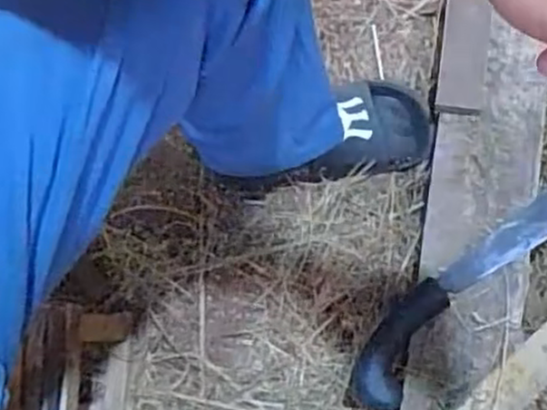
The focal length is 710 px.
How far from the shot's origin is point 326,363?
800 mm

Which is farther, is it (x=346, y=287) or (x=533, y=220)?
(x=346, y=287)

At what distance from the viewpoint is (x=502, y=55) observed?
2.561ft

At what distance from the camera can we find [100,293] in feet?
2.862

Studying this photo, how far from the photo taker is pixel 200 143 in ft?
2.329

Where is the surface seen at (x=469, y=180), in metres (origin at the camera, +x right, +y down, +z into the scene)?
(0.211, -0.026, 0.748)

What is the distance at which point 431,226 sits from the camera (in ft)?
2.450

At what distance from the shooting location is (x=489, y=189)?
744 mm

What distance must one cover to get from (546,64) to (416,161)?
557mm

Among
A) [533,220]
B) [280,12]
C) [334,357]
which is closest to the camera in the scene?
[280,12]

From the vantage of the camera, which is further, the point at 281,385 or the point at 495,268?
the point at 281,385

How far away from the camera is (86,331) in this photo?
784 millimetres

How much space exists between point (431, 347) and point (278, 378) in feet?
0.605

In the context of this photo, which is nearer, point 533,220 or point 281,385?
point 533,220

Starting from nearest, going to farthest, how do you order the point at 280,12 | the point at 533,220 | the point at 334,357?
the point at 280,12 → the point at 533,220 → the point at 334,357

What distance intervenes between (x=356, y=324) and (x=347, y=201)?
14.5 cm

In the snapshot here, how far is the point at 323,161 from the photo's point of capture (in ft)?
2.673

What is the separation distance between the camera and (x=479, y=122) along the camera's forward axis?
0.763 m

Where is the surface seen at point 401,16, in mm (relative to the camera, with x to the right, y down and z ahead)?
(160, -235, 878)

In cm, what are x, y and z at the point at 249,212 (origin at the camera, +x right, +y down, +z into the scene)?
(-2.7, 0.9, 85.2)

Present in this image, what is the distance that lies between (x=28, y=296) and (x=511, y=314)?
0.464 m

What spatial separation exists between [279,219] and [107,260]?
211 mm

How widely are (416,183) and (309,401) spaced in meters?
0.278
